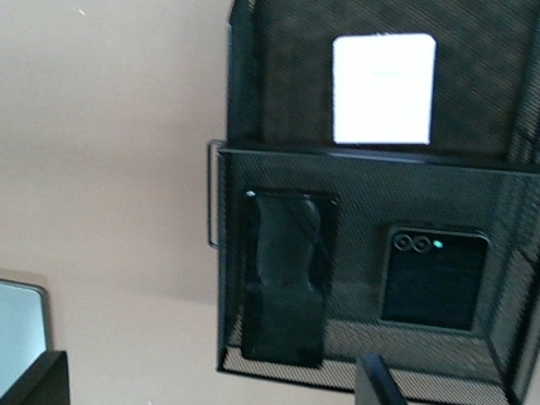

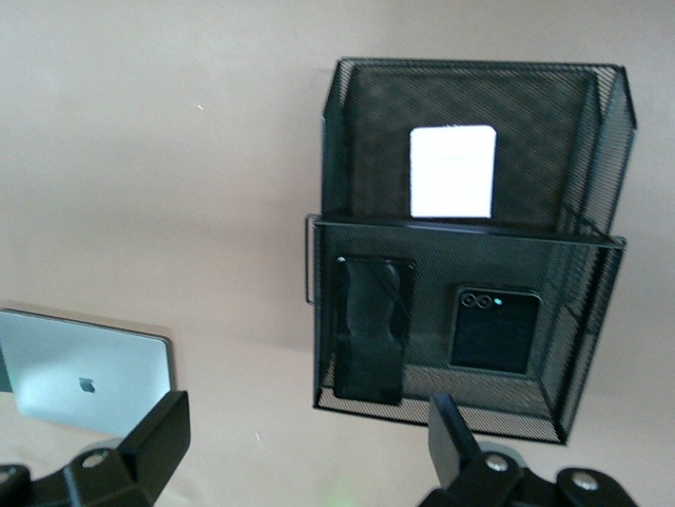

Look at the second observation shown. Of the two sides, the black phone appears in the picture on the right.
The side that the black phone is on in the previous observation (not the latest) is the right.
